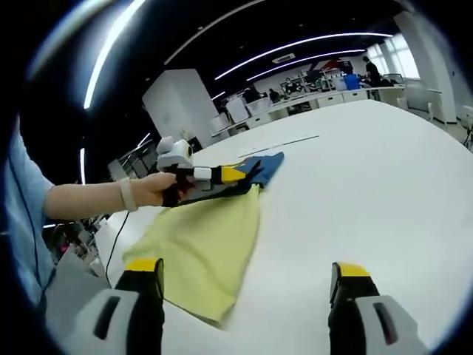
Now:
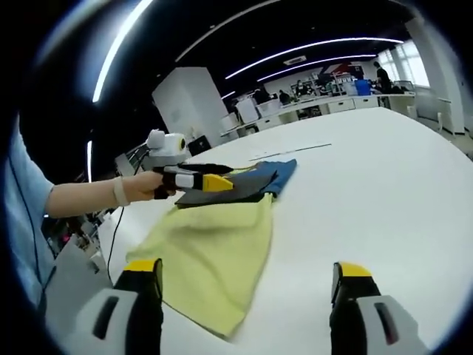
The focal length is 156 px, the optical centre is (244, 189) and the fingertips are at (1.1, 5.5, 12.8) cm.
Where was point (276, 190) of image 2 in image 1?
[263, 181]
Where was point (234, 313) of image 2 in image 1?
[224, 299]
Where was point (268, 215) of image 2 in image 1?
[255, 206]
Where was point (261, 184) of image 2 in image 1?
[248, 177]
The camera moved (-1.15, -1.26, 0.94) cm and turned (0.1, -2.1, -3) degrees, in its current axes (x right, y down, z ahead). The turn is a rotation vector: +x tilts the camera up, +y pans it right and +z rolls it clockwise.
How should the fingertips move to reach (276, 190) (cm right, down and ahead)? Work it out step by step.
Same point in image 1: (263, 181)
Lens distortion: small
Without the rotation = (263, 181) rotated by (-0.1, 2.1, 3) degrees = (269, 182)
Shift in y = 182 − 190 = -8 px, too small to triangulate
Depth ≈ 28.2 cm
Right of the camera = (x − centre x) × depth ÷ focal length = (276 − 244) × 28.2 ÷ 156 = 5.8 cm
Down from the camera = (y − centre y) × depth ÷ focal length = (190 − 189) × 28.2 ÷ 156 = 0.2 cm
From the fingertips = (right, down, depth) − fingertips = (5.8, 0.2, 28.2) − (1.1, 5.5, 12.8) = (4.7, -5.3, 15.4) cm
If I closed now, would that point be between the fingertips? no
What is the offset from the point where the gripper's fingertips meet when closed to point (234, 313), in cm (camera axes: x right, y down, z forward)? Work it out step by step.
Same point in image 1: (224, 299)
Lens distortion: too large to triangulate
Depth ≈ 12.3 cm
Right of the camera ≈ -1.1 cm
Down from the camera ≈ 12.8 cm
From the fingertips = (right, down, depth) − fingertips = (-1.1, 12.8, 12.3) − (1.1, 5.5, 12.8) = (-2.2, 7.3, -0.5) cm
If I closed now, would that point be between the fingertips? no
